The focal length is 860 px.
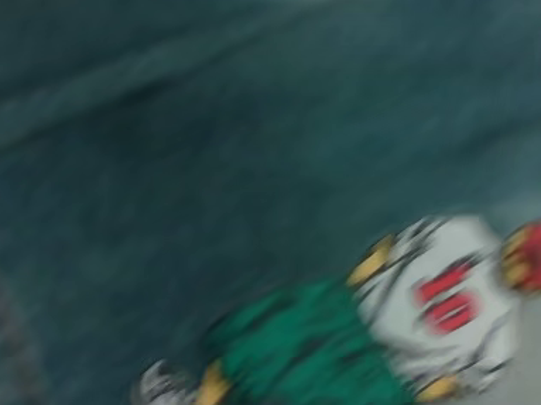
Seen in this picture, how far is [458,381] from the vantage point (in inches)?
10.94

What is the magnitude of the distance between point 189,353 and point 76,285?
0.119ft

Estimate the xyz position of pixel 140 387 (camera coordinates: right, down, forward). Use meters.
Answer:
(-0.034, 0.048, 0.222)

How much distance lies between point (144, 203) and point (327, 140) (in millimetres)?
70

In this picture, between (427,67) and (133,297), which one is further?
(427,67)

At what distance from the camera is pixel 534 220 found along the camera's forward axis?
12.39 inches

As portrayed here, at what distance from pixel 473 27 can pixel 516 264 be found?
0.087 m

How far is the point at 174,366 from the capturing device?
0.229 m

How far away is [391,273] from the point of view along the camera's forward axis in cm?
27.9

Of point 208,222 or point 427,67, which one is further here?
point 427,67

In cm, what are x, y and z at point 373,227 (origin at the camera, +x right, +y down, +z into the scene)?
(3.3, 0.8, 27.9)

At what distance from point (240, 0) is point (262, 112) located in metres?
0.039

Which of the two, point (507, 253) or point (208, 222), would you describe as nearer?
point (208, 222)

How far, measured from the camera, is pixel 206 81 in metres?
0.260

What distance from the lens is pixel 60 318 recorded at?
21.6cm

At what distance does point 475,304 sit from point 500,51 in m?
0.095

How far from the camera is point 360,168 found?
28.4 centimetres

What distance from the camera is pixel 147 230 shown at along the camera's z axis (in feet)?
0.779

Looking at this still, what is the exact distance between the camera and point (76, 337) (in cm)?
21.7

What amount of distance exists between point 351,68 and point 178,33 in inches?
2.41

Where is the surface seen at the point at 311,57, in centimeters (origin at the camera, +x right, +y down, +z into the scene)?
(1.3, -4.7, 28.5)
